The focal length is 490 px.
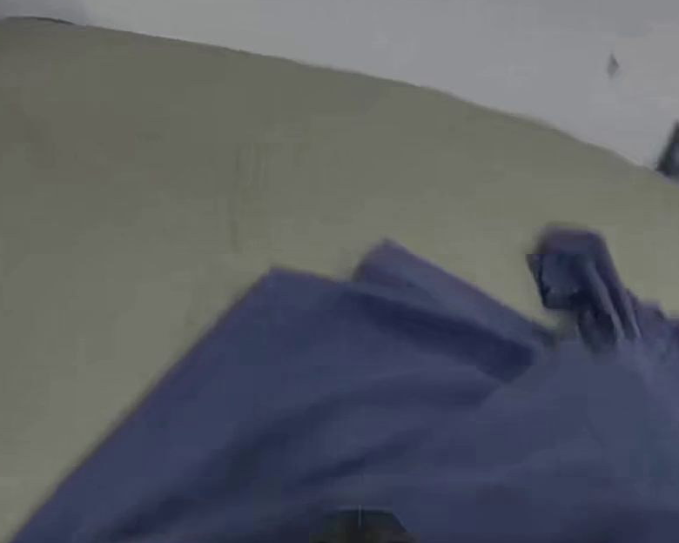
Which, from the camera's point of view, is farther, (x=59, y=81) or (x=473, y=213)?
(x=59, y=81)

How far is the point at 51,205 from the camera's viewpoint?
1.198 feet

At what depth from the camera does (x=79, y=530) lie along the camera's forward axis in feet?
0.587

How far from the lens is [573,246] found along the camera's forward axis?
0.445 metres

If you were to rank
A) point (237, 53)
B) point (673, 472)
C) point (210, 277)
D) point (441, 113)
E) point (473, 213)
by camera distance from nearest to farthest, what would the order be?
point (673, 472) → point (210, 277) → point (473, 213) → point (441, 113) → point (237, 53)

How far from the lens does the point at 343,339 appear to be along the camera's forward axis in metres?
0.293

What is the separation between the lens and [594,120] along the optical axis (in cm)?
100.9

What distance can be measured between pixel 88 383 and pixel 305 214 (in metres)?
0.238

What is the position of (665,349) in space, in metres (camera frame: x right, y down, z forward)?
(0.266, 0.060, 0.342)

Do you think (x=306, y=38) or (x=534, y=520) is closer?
(x=534, y=520)

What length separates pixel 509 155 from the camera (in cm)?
71.7

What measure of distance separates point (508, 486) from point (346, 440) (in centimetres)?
8.4

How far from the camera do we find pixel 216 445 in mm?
226

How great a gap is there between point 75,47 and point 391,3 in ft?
2.072

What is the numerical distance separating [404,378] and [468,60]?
2.989ft

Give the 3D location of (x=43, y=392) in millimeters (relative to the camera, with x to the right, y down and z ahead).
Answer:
(-162, 62, 232)

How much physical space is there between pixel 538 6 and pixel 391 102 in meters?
0.428

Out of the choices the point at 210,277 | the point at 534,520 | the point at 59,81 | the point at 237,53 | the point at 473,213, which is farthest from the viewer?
the point at 237,53

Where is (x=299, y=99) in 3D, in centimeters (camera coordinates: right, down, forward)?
(-6.2, -26.1, 72.0)

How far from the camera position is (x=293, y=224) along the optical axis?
409 mm

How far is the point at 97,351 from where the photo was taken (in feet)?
0.862

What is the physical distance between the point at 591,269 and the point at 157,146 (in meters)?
0.437
